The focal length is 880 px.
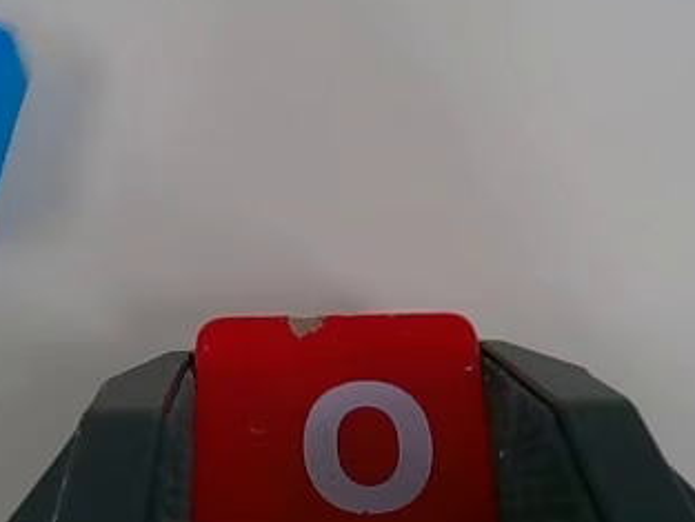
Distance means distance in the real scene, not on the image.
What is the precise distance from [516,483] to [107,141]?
0.081m

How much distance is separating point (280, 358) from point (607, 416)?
0.113 ft

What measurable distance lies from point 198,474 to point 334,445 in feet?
0.047

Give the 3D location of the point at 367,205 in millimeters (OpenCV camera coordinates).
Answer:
(3, -8, 131)

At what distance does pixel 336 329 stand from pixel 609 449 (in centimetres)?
3.3

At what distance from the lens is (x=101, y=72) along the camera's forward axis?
137 mm

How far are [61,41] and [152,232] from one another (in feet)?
0.124

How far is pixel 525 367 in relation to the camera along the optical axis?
0.088 meters

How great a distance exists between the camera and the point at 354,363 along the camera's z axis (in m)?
0.093

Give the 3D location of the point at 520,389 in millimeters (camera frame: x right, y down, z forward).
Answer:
(16, 12, 83)

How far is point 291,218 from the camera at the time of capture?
5.07 inches

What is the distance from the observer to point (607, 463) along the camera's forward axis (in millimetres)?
69

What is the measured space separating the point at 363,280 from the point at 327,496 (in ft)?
0.143

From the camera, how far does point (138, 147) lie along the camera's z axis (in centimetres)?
13.2

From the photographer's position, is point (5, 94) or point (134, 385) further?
point (5, 94)

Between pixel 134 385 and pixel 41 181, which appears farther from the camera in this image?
pixel 41 181

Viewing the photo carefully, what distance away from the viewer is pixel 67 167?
12.9cm

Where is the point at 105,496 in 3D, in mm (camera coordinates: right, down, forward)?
(-19, 18, 65)

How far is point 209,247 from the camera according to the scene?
126 mm

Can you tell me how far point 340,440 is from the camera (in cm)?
9.0
